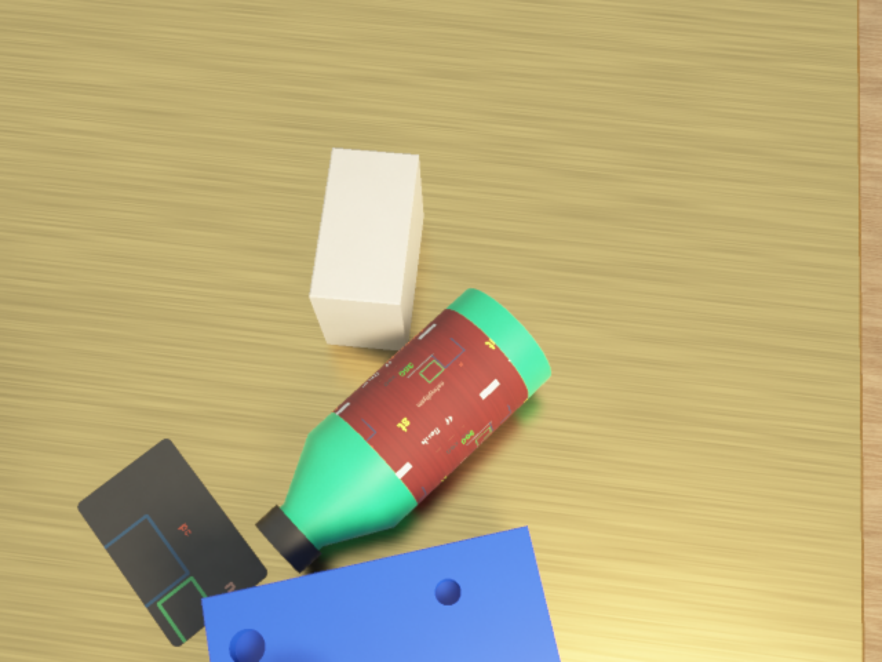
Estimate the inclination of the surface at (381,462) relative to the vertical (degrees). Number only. 71
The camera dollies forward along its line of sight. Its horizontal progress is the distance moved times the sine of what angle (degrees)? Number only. 20
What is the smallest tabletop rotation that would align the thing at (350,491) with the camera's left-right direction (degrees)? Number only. 44
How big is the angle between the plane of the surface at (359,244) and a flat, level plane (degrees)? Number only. 0
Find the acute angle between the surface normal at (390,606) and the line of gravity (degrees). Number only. 0
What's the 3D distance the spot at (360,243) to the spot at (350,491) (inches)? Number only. 4
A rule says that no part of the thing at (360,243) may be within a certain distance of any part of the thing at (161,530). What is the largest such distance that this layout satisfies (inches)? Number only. 4
